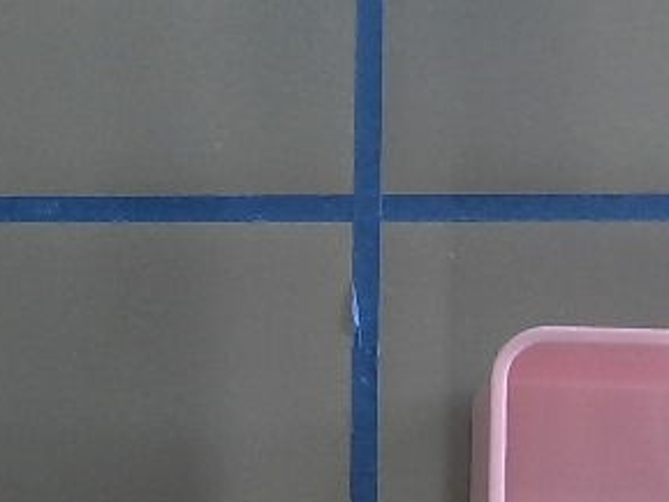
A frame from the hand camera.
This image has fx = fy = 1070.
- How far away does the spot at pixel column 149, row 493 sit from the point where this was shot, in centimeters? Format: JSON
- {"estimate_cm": 38.5}
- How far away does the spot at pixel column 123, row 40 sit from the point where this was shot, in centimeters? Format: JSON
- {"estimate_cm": 41.1}
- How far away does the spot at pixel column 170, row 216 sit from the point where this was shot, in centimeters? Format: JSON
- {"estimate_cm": 40.1}
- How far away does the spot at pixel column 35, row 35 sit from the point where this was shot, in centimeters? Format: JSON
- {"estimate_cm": 41.1}
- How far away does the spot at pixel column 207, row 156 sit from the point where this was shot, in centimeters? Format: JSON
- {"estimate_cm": 40.5}
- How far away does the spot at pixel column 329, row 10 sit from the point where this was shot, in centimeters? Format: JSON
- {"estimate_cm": 41.3}
